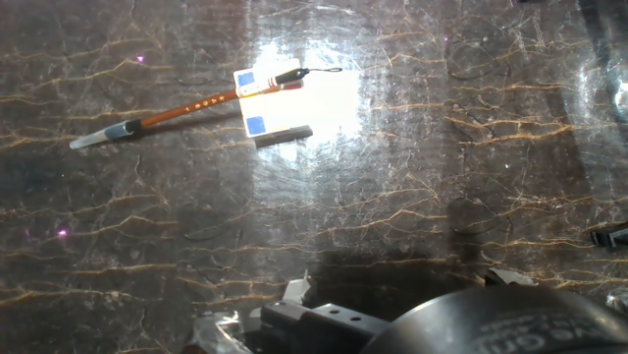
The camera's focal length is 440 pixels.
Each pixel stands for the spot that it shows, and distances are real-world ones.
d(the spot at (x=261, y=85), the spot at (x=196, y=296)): 8 inches
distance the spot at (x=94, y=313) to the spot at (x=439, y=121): 15 inches
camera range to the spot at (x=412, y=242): 17 inches
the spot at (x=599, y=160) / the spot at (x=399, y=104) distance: 8 inches
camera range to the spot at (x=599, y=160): 17 inches
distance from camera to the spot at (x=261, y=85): 14 inches
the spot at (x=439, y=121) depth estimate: 17 inches
